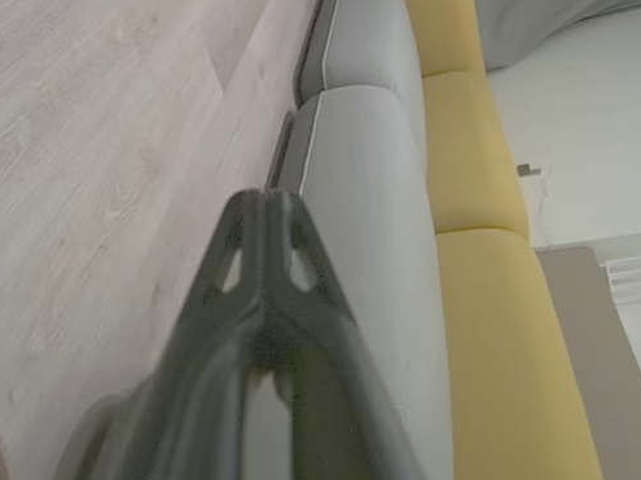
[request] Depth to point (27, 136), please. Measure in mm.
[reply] roughly 759 mm
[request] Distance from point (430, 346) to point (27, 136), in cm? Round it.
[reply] roughly 96 cm
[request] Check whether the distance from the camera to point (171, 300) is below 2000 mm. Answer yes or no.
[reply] yes
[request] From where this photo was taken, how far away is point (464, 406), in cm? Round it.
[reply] roughly 169 cm
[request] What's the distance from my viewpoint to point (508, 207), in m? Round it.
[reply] roughly 2.26 m
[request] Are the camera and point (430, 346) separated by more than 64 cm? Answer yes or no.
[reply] yes
